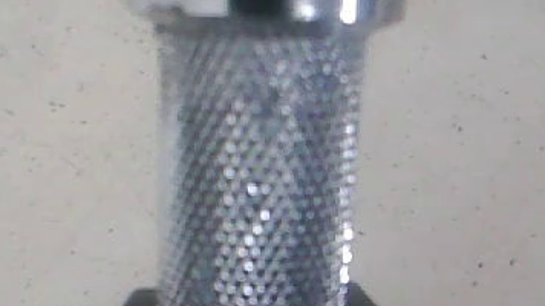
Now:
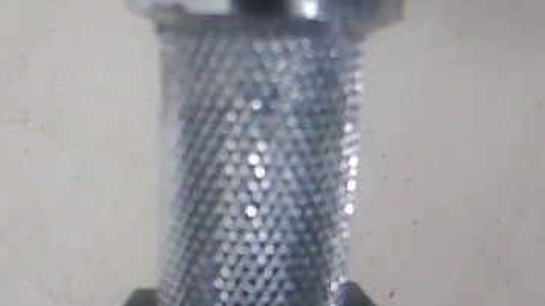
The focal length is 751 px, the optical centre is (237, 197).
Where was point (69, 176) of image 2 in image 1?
hidden
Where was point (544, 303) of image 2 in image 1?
out of view
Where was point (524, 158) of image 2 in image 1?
out of view
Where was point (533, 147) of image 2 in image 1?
out of view
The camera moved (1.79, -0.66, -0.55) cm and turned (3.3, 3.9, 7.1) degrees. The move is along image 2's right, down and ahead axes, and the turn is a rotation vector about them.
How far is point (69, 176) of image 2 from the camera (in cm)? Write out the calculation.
Same point in image 1: hidden, so can't triangulate
Depth by eye: about 23.6 cm
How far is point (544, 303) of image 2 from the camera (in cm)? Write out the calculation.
Same point in image 1: out of view, so can't triangulate
Depth by eye: about 19.0 cm
